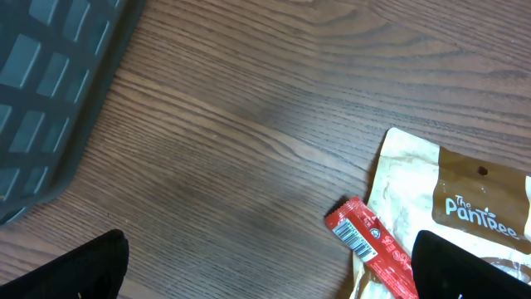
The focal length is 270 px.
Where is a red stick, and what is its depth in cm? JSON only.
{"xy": [370, 244], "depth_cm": 20.0}
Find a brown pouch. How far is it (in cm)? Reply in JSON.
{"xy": [465, 199], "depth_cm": 19.9}
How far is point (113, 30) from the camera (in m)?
0.191
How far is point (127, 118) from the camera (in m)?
0.229
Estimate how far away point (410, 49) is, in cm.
22.6
